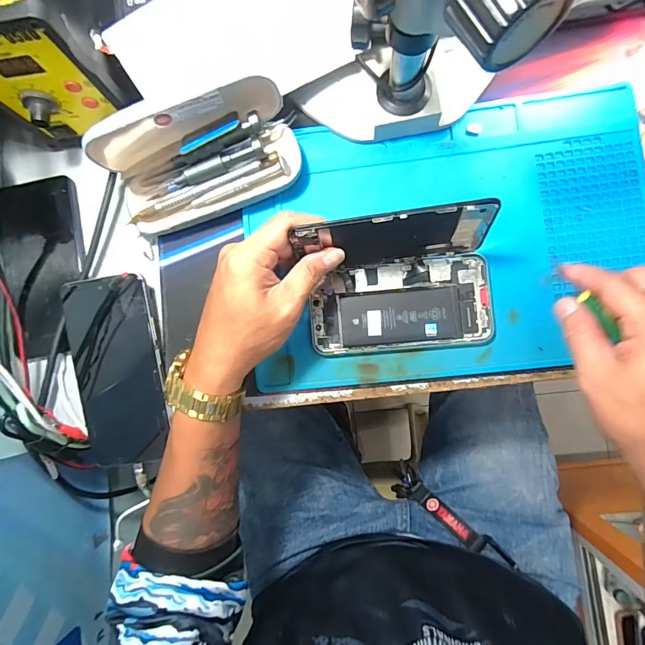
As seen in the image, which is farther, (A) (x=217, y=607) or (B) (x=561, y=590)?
(B) (x=561, y=590)

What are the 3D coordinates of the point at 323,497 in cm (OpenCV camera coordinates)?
(0.2, 22.6, 52.4)

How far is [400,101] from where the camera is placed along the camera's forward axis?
33.1 cm

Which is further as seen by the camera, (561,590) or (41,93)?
(561,590)

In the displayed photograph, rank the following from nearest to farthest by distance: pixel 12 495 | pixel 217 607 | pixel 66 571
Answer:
pixel 217 607 < pixel 12 495 < pixel 66 571

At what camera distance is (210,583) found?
32.1cm

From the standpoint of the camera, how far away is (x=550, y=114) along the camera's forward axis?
0.345 m

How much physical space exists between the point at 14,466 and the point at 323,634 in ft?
1.003

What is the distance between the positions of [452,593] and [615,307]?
0.871 ft

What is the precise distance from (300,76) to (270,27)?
0.039 meters

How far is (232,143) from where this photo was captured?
0.342 metres

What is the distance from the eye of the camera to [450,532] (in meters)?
0.471

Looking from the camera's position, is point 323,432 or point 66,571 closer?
point 66,571

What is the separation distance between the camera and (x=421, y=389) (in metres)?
0.347

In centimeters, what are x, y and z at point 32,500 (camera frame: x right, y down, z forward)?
(-27.3, 16.7, 38.2)

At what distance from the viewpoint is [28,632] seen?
0.361 meters

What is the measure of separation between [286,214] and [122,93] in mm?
182

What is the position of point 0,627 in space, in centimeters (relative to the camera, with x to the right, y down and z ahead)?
(-26.7, 25.4, 33.7)

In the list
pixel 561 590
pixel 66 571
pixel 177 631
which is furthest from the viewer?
pixel 561 590

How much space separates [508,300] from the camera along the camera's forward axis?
0.340 metres

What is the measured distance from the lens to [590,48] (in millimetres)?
342

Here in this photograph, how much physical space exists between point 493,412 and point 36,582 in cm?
49.7

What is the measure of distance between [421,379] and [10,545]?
385mm
